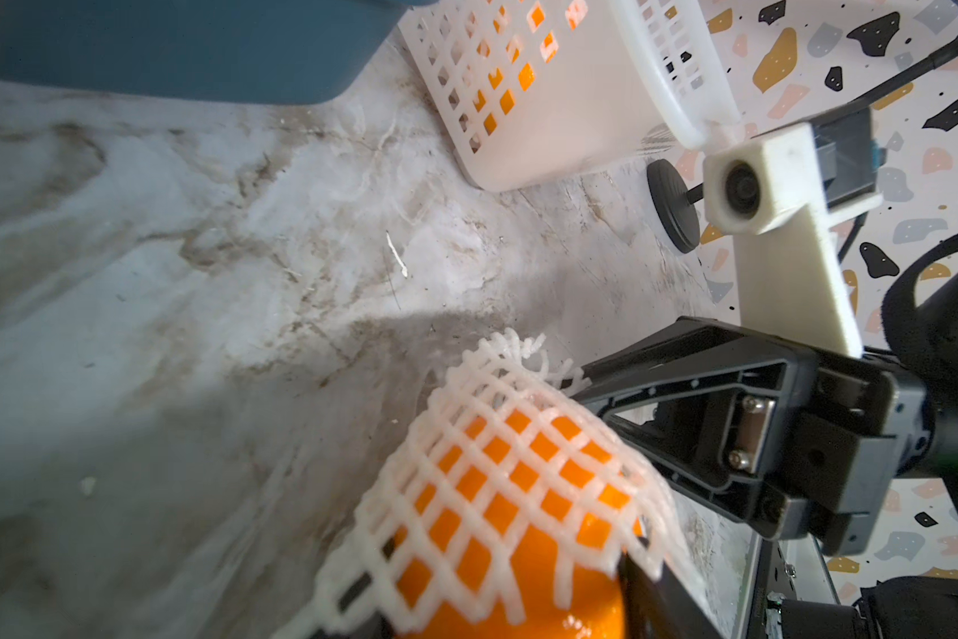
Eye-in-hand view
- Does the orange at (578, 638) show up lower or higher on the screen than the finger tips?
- lower
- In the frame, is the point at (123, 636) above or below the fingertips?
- below
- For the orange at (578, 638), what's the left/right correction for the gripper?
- right: 14 millimetres
